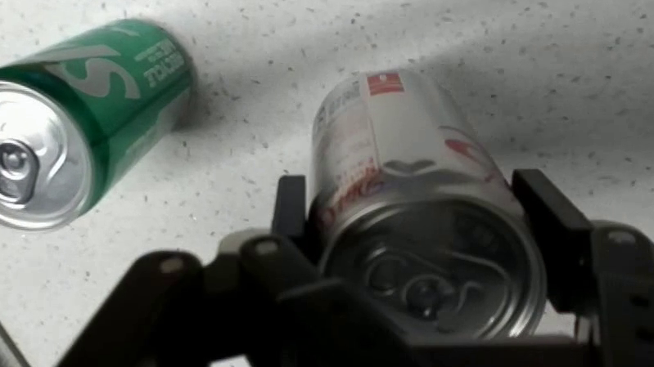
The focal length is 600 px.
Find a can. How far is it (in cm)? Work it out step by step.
Location: (56, 118)
Opposite edges: (14, 63), (123, 172)
Size in the image = √((123 - 14)² + (172 - 63)²) = 154 px
Real size ≈ 5.0 cm
Depth = focal length × real size / size in the image = 600 × 5.0 / 154 = 19.5 cm
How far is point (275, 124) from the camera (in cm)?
28.9
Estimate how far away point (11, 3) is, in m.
0.288
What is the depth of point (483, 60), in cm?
26.3
